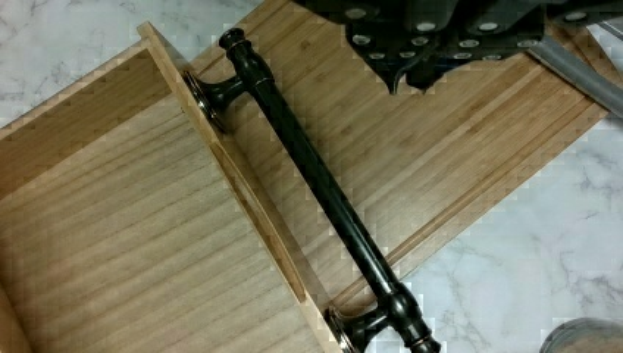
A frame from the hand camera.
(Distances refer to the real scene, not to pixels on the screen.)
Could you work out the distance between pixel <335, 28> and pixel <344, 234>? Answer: approximately 0.212 m
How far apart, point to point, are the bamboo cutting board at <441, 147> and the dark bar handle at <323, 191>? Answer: approximately 0.131 m
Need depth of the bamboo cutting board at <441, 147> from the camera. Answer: approximately 0.426 m
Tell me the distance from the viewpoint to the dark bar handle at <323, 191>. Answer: approximately 0.370 m
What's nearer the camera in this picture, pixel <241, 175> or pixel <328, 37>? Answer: pixel <241, 175>
